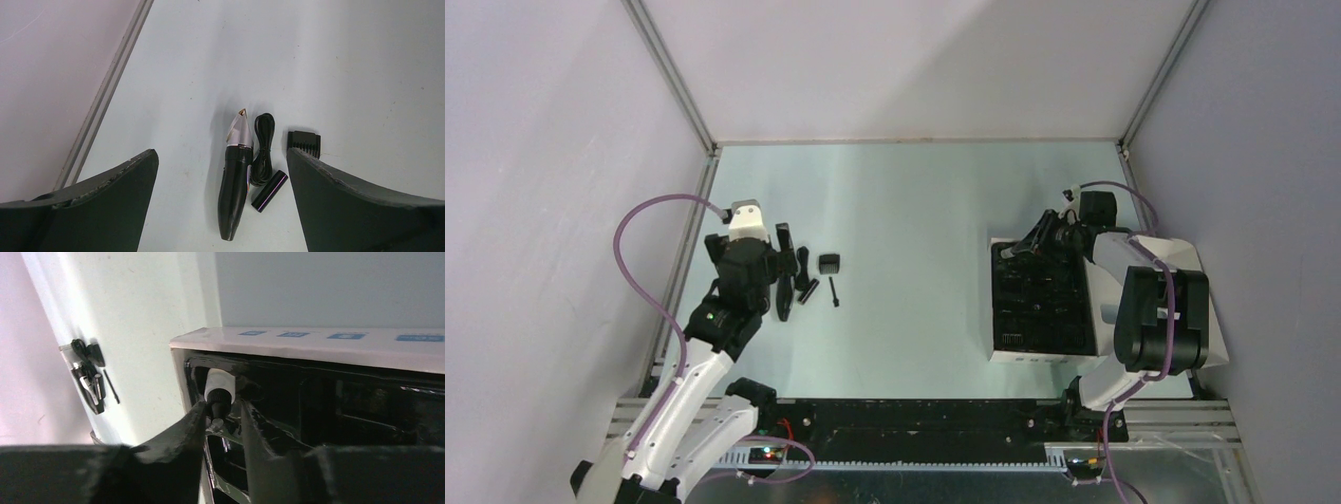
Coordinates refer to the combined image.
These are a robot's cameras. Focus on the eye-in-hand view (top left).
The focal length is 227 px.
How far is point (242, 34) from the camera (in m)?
0.435
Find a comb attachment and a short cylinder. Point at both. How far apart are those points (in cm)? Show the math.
Comb attachment: pixel (303, 142), depth ≈ 34.1 cm
Short cylinder: pixel (270, 190), depth ≈ 31.6 cm
Offset across the image ≈ 8.6 cm
Depth offset = 34.1 - 31.6 = 2.5 cm
Distance = √(offset across the image² + depth offset²) = √(8.6² + 2.5²) = 9.0 cm
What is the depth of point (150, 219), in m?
0.326
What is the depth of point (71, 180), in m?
0.374
